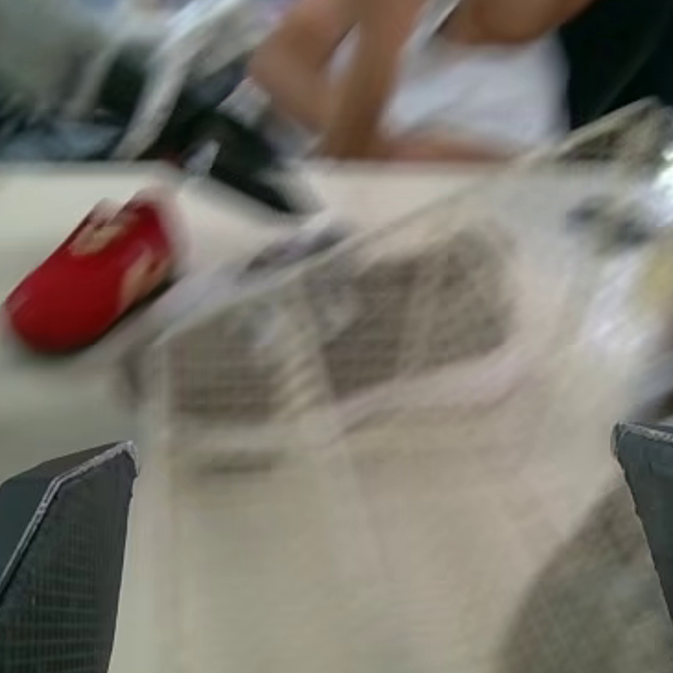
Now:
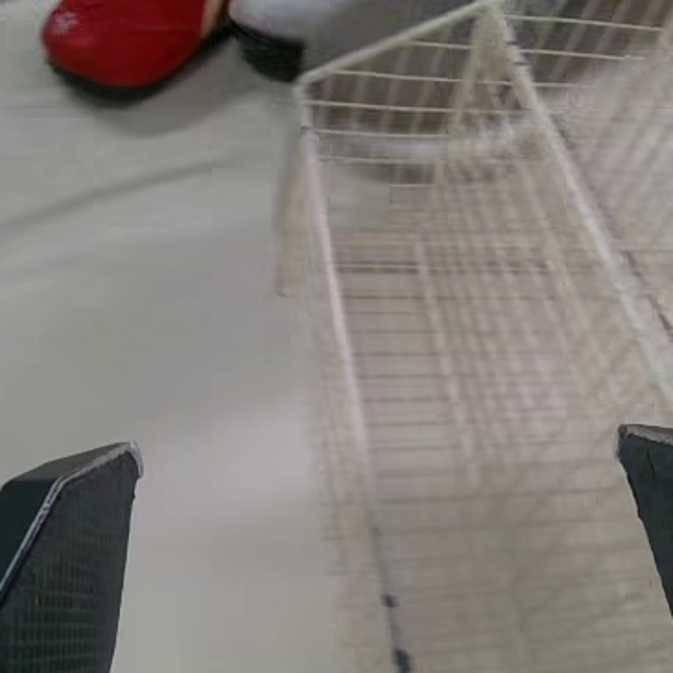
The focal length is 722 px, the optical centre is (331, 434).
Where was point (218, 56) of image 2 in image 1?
[144, 316]
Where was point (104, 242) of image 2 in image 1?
hidden
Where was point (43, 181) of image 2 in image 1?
out of view
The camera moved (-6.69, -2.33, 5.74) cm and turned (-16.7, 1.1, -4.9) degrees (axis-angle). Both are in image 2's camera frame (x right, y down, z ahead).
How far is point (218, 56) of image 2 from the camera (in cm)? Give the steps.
Match in image 1: (144, 316)
Lens distortion: small
With the camera's turn undone = (144, 316) rotated by (16.7, -1.1, 4.9) degrees = (131, 62)
Shift in x = 131 - 218 = -87 px
Pixels from centre = 131 - 331 = -200 px
Depth = (focal length * move right - pixels from centre * move ahead) / shift = (722 * (-6.69) - (-200) * 5.74) / (-87) = (-4830.18 - (-1148)) / (-87) = -3682.18 / (-87) = 42.3 cm
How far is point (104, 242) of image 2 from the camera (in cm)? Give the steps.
Match in image 1: hidden, so can't triangulate
Depth ≈ 34.0 cm
